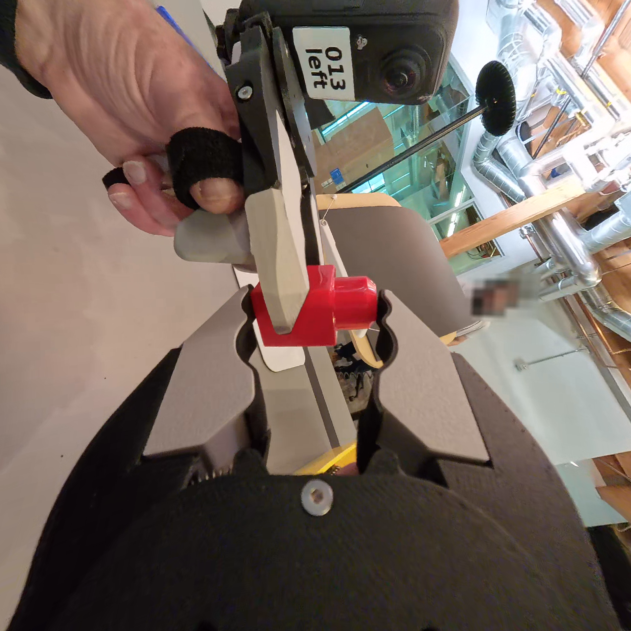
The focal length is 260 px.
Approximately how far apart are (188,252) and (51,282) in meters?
0.19

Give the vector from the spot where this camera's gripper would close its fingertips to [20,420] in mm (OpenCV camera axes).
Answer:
(-190, 82, 17)

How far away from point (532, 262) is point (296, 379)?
4.43 m

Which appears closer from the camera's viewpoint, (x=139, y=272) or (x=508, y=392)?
(x=139, y=272)

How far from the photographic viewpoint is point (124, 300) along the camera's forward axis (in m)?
0.27

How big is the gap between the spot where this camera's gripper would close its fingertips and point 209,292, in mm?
287

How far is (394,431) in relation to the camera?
0.07 meters

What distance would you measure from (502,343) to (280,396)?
4655 mm

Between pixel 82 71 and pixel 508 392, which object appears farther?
pixel 508 392

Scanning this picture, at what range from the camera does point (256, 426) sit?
7.4 centimetres

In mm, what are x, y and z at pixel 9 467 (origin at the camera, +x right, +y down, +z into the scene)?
(-183, 91, 158)

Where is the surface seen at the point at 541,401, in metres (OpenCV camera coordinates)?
(3.274, 1.243, 3.830)

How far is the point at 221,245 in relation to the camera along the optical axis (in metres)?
0.11

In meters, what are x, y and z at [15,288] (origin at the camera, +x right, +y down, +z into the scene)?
(-0.221, -0.020, 0.194)

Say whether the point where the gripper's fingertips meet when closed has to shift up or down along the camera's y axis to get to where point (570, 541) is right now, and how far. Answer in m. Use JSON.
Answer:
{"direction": "down", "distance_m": 0.055}

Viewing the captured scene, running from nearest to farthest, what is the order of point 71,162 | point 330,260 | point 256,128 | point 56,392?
point 256,128 → point 56,392 → point 71,162 → point 330,260

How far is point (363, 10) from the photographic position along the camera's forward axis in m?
0.12

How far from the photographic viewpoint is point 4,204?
0.21m

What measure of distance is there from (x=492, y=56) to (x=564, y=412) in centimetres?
447.3

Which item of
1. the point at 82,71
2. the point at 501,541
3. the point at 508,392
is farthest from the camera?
the point at 508,392

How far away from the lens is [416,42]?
12.4 centimetres

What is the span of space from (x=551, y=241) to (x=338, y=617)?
3.60 meters

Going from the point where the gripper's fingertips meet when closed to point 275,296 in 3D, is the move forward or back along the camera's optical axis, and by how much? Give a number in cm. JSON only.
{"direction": "back", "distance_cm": 4.7}

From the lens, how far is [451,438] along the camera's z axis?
0.210 ft

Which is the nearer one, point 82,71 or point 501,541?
point 501,541

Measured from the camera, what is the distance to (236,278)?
18.75 inches

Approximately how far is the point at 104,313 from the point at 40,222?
3.54 inches
